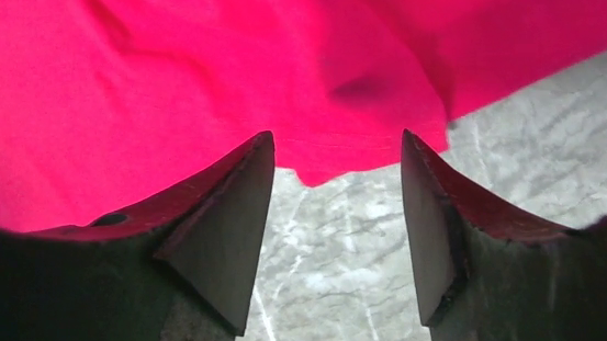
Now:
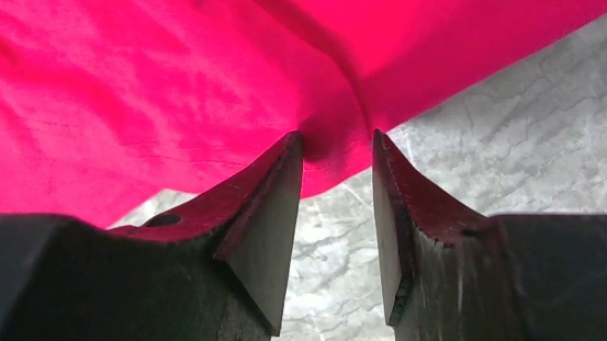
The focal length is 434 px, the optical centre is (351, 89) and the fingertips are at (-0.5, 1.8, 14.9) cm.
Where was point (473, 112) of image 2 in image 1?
[537, 104]
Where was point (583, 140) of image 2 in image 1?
out of view
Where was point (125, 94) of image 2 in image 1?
[224, 74]
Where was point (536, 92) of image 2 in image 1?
[594, 89]
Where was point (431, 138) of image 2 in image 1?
[497, 126]
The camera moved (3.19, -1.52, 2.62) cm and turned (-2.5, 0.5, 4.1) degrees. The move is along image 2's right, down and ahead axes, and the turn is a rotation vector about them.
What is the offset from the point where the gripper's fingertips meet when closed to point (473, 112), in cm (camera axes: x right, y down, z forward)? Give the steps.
In image 1: (537, 104)
Lens distortion: small
Without the rotation = (537, 104) rotated by (2.5, -0.5, -4.1) degrees = (532, 72)
Disparity in x = 532 - 473 = 59 px
Pixels from centre = 532 - 351 = 181 px
Depth = (focal length × move right - pixels from centre × move ahead) / disparity = (434 × 3.19 - 181 × 2.62) / 59 = (1384.46 - 474.22) / 59 = 910.24 / 59 = 15.4 cm
Right of the camera = (x - centre x) × depth / focal length = (473 - 351) × 15.4 / 434 = 4.3 cm
Down from the camera = (y - centre y) × depth / focal length = (112 - 89) × 15.4 / 434 = 0.8 cm
Offset = (right, down, depth) - fingertips = (4.3, 0.8, 15.4) - (-0.5, 1.8, 14.9) = (4.8, -1.0, 0.5) cm
Between the fingers? maybe
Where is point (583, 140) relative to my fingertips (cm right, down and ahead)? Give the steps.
In image 1: out of view, so can't triangulate
Estimated depth ≈ 14.5 cm
Right of the camera = (x - centre x) × depth / focal length = (583 - 351) × 14.5 / 434 = 7.8 cm
Down from the camera = (y - centre y) × depth / focal length = (140 - 89) × 14.5 / 434 = 1.7 cm
Offset = (right, down, depth) - fingertips = (7.8, 1.7, 14.5) - (-0.5, 1.8, 14.9) = (8.3, -0.1, -0.4) cm
Between the fingers? no
